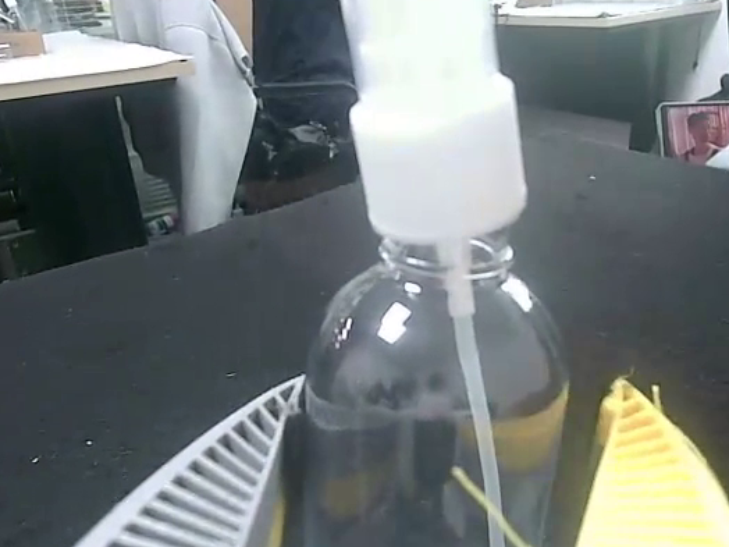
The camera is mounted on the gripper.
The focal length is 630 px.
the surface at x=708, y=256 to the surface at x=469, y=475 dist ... 290 mm
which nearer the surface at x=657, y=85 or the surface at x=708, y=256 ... The surface at x=708, y=256
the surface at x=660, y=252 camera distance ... 341 mm
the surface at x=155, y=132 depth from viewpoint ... 1528 mm
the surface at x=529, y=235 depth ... 377 mm
